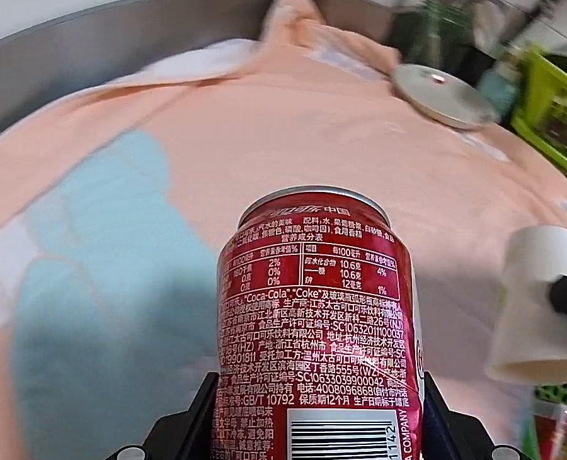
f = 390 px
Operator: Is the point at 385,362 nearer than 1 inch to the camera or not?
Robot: No.
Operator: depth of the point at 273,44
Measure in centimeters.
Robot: 53.9 centimeters.
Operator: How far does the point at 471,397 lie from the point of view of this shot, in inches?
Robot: 9.0 inches.
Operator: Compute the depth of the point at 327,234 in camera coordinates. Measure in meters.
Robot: 0.100 meters.
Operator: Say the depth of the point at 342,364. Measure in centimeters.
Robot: 8.2 centimeters.
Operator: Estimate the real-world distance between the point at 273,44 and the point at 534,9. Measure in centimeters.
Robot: 55.9 centimeters.
